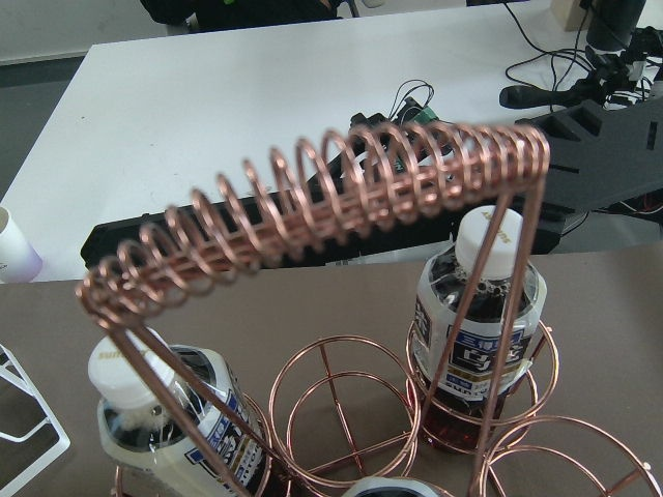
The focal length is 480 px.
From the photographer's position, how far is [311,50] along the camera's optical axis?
92.7cm

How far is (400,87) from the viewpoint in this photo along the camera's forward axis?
82.3cm

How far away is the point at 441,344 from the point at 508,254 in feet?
0.214

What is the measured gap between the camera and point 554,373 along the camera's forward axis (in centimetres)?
27.3

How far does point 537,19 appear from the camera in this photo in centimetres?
91.8

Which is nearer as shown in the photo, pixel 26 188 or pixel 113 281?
pixel 113 281

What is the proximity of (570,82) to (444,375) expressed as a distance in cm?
70.5

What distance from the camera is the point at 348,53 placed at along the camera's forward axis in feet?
2.972

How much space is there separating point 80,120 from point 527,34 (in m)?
0.828

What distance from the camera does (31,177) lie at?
77.3 centimetres

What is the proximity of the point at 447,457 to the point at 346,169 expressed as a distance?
1.064 feet

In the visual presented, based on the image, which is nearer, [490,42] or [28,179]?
[28,179]

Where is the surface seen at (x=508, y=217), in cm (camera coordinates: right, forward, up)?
(7.9, 21.5, 1.5)

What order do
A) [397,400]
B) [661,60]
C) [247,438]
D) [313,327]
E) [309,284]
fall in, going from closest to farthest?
[247,438]
[397,400]
[313,327]
[309,284]
[661,60]

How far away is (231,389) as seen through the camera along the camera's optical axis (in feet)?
0.739

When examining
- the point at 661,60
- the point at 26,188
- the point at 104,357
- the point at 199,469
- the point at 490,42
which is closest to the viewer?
the point at 104,357

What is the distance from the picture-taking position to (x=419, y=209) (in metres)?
0.093

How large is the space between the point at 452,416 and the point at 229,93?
2.404 ft

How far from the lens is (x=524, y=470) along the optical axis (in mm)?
348

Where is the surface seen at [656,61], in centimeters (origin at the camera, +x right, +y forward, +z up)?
(47.0, 69.4, 27.6)

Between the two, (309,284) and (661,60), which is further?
(661,60)

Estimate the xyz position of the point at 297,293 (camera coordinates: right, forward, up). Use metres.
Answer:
(-0.033, 0.460, -0.040)

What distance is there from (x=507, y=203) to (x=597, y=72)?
710mm
